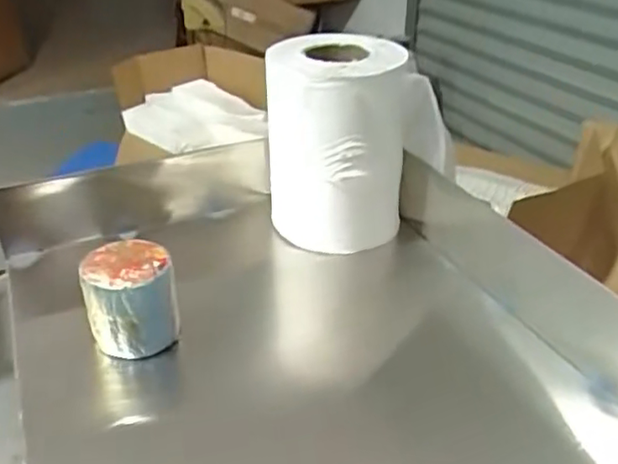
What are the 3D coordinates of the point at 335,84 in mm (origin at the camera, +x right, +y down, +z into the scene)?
(29, -160, 668)

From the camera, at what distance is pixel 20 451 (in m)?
1.584

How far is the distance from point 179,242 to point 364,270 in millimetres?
265

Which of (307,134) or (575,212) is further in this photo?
(575,212)

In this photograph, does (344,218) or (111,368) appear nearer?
(111,368)

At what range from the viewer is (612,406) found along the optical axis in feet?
1.877

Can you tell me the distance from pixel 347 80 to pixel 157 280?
0.960 ft

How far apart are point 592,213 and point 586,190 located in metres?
0.105

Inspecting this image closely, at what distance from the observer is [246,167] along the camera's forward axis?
849 mm

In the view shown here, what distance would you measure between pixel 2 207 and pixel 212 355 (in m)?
0.385

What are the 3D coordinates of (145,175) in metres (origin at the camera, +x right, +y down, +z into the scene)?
(-0.221, -0.077, 0.835)

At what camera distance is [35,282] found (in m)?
0.844

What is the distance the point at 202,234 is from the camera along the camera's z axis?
0.871 m

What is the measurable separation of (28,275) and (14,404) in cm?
99.5

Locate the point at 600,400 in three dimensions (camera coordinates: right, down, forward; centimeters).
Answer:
(27.5, 15.9, 58.1)

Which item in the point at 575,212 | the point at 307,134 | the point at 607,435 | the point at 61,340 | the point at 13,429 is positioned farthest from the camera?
the point at 13,429

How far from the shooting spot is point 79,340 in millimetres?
904

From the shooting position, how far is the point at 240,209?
872 millimetres

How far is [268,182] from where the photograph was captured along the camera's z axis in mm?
854

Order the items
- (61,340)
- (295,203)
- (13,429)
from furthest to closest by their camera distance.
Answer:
(13,429) > (61,340) > (295,203)

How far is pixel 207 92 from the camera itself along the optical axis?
220.4 centimetres

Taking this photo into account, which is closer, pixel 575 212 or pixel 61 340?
pixel 61 340

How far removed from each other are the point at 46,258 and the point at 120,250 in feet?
0.820
